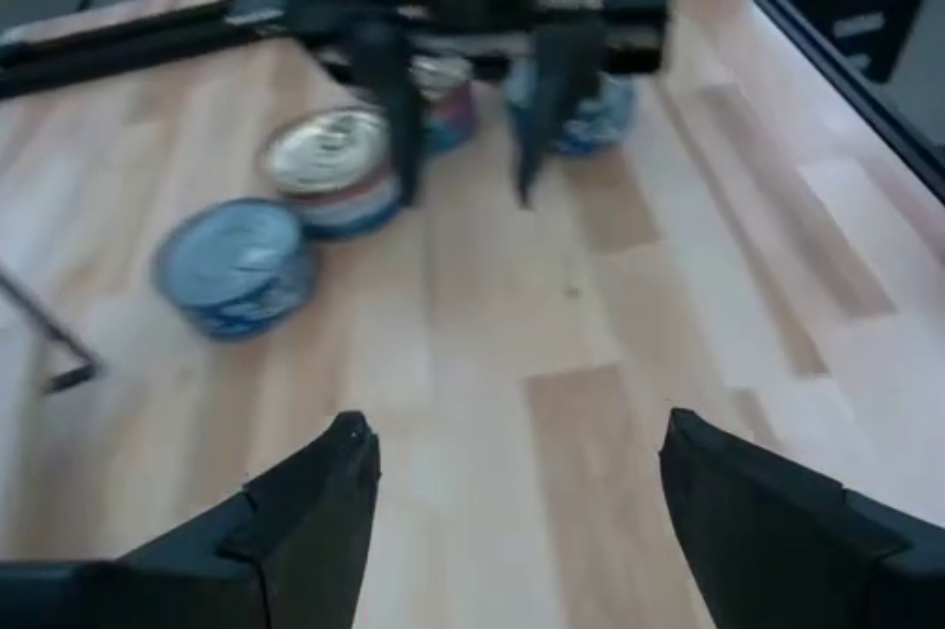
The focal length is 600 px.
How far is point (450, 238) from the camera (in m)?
0.36
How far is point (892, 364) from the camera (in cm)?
25.9
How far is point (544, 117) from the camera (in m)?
0.27
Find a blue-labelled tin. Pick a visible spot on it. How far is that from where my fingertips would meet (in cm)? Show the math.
Where the fingertips would meet: pixel (517, 444), depth ~ 11.0 cm
Blue-labelled tin: pixel (236, 260), depth ~ 33.2 cm
Ahead = object depth - fingertip depth = 33.2 - 11.0 = 22.2 cm
Right of the fingertips ~ -13.5 cm
Down from the fingertips ~ -6.3 cm
Distance = sqrt(ahead**2 + right**2 + down**2) = sqrt(22.2**2 + (-13.5)**2 + (-6.3)**2) = 26.7 cm
